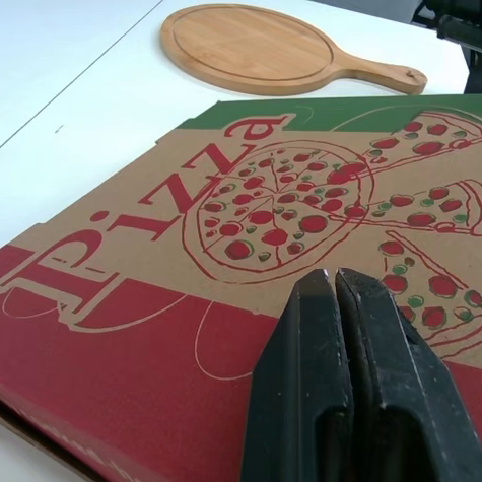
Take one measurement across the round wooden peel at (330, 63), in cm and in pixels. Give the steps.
Actual size ≈ 27.2 cm
Edge pixels: (161, 33), (426, 81)
Size in pixels = √((426 − 161)² + (81 − 33)²) = 269 px
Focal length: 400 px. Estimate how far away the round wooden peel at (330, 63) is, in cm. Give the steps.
Depth = focal length × actual size ÷ size in pixels = 400 × 27.2 ÷ 269 = 40.4 cm
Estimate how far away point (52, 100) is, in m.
0.31
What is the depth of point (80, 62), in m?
0.35
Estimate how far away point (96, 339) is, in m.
0.12
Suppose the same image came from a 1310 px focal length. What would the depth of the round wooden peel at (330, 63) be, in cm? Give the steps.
Depth = focal length × actual size ÷ size in pixels = 1310 × 27.2 ÷ 269 = 132.5 cm
